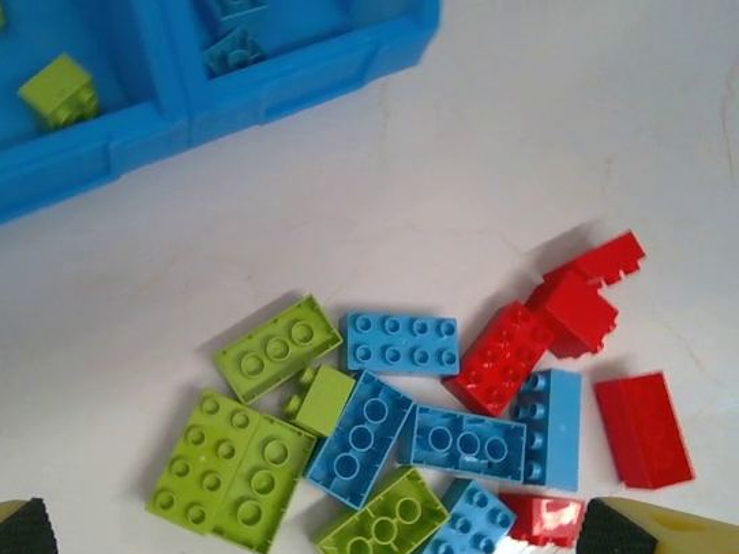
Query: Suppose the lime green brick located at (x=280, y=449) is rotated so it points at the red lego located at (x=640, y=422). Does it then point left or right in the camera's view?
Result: right
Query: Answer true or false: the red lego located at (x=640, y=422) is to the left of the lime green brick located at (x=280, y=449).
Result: false
